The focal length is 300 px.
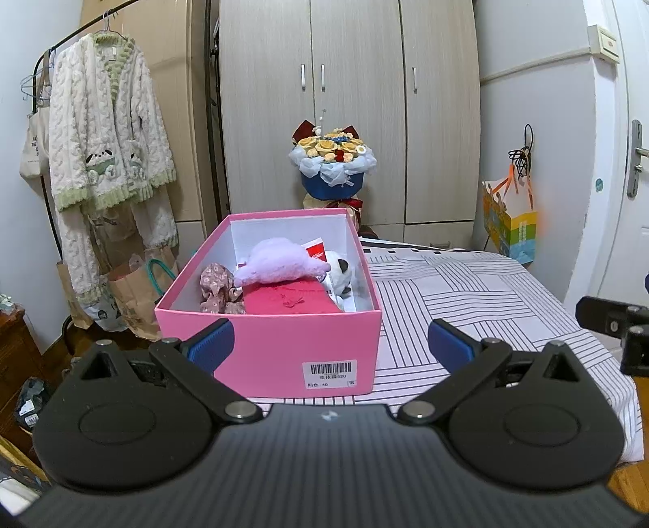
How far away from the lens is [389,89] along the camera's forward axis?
1.031 meters

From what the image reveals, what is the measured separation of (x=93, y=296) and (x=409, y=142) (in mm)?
1320

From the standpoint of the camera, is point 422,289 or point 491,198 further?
point 491,198

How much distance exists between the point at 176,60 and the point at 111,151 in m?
0.526

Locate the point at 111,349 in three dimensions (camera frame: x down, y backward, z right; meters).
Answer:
(0.032, -0.078, -0.072)

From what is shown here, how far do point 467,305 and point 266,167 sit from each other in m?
0.918

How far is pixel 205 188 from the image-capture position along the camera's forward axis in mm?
1274

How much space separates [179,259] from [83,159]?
75.6 cm

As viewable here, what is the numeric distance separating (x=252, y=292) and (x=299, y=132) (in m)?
0.754

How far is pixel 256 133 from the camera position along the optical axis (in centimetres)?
106.3

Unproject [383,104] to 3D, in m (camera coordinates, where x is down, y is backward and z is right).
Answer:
(-0.561, -1.055, 0.214)

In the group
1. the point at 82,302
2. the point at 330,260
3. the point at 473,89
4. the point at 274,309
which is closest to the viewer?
the point at 274,309

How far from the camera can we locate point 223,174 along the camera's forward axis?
124.2 centimetres

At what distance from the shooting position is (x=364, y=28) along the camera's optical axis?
36.44 inches

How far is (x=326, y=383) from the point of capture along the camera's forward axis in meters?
0.276

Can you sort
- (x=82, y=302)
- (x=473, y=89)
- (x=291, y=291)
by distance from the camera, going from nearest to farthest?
(x=291, y=291)
(x=82, y=302)
(x=473, y=89)

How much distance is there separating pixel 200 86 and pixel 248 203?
60.4 cm

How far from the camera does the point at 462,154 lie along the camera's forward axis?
3.756ft

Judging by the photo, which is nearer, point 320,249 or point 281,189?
point 320,249

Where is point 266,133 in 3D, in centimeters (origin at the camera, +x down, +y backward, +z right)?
(-44.4, -106.7, -23.1)

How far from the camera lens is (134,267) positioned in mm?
1078

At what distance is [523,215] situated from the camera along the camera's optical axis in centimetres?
76.6

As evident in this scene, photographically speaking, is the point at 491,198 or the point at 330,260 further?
the point at 491,198
